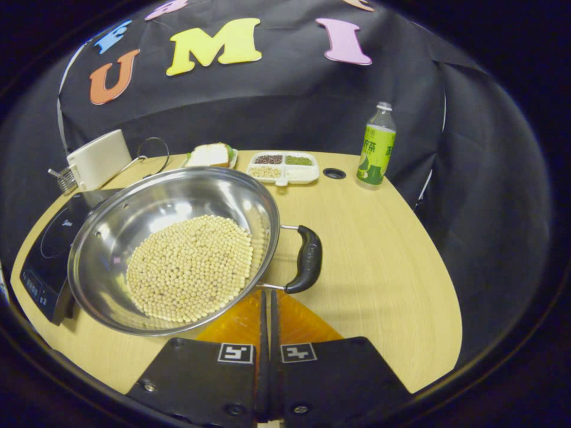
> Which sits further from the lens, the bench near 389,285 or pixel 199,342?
The bench near 389,285
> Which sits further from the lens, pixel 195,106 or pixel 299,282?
Pixel 195,106
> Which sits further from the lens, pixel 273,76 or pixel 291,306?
Pixel 273,76
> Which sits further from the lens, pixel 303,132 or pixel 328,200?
Pixel 303,132
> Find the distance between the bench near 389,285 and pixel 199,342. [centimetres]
22.3 centimetres
